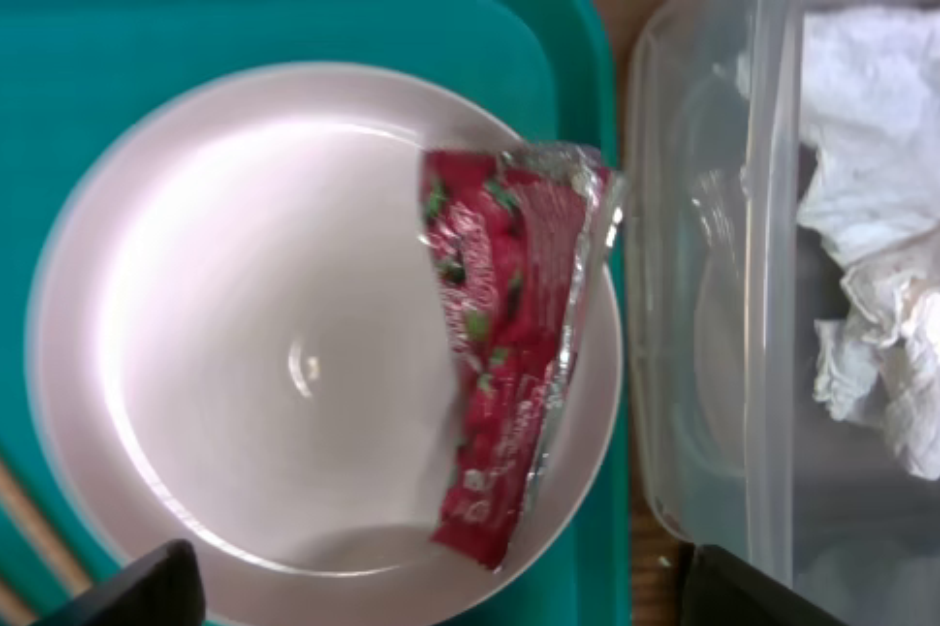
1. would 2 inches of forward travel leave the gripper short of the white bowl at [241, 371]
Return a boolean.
true
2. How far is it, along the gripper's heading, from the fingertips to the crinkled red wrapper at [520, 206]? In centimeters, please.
Close to 11.3 centimeters.
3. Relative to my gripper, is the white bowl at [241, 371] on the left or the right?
Easy: left.
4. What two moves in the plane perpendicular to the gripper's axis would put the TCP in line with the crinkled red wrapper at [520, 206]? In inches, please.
It's 0.9 inches to the right and 1.3 inches up.
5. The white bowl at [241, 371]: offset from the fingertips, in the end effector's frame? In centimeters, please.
The hand-frame displacement from the fingertips to the white bowl at [241, 371] is 6.9 centimeters to the left, 2.7 centimeters down and 12.1 centimeters forward.
